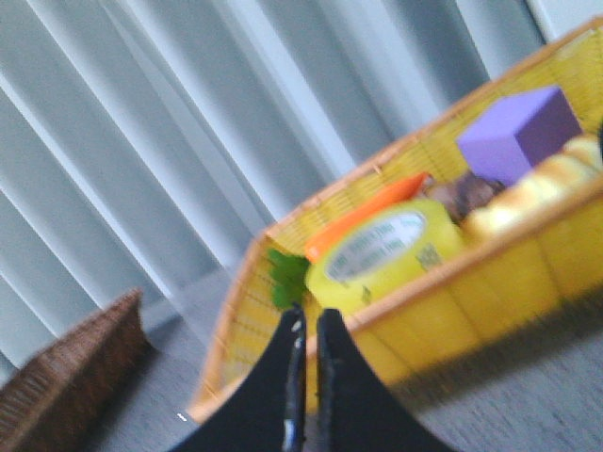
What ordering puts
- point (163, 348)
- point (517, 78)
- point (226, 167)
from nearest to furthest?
1. point (517, 78)
2. point (163, 348)
3. point (226, 167)

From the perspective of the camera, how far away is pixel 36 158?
767 mm

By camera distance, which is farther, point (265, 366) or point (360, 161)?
point (360, 161)

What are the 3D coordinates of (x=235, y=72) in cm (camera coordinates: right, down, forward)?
(-10.3, -21.1, 67.7)

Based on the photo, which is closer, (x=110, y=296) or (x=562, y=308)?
(x=562, y=308)

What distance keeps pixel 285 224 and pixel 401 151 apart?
150 millimetres

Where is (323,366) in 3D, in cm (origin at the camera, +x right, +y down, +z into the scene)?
(0.3, 2.8, 8.6)

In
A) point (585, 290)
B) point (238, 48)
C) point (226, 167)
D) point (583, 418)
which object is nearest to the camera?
point (583, 418)

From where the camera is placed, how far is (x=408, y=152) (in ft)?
1.558

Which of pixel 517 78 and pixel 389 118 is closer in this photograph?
pixel 517 78

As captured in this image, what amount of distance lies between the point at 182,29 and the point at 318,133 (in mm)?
239

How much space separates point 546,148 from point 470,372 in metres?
0.182

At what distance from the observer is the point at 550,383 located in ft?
0.723

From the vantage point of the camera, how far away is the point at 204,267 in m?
0.809

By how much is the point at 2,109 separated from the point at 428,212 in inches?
28.50

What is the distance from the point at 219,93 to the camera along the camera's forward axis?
677mm

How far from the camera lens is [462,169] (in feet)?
1.520

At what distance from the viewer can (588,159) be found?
10.16 inches

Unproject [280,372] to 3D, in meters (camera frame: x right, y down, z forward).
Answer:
(-0.004, 0.028, 0.083)

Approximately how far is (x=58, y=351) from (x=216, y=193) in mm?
337

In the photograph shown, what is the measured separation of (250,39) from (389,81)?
206mm

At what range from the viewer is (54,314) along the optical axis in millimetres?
884

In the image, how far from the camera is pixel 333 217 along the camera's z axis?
1.652 feet
